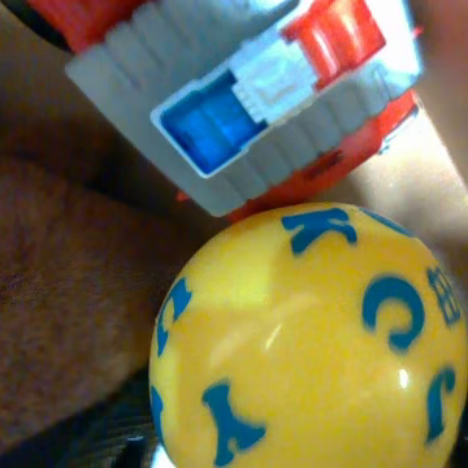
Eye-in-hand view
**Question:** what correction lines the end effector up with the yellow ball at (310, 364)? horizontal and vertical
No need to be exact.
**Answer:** 0 inches right and 1 inch up in the gripper's frame.

